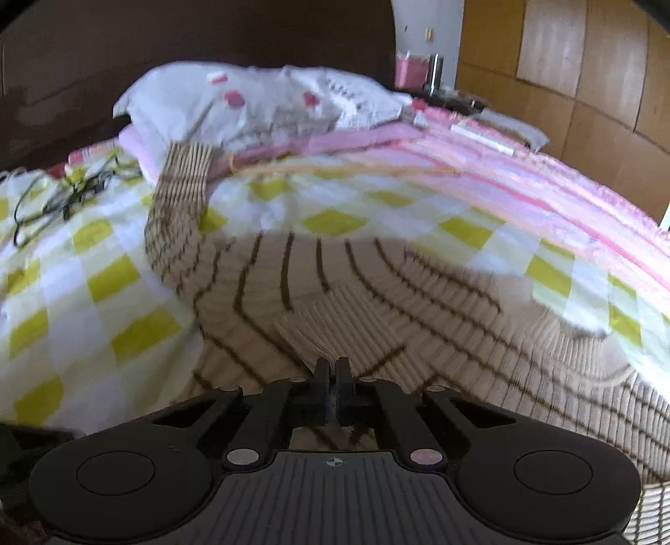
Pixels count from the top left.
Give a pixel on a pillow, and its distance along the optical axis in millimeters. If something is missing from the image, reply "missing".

x=260, y=101, 427mm

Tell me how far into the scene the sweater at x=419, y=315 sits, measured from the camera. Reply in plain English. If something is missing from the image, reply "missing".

From the viewpoint of this photo, the sweater at x=419, y=315 is 215mm away.

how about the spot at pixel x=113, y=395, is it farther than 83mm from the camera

Yes.

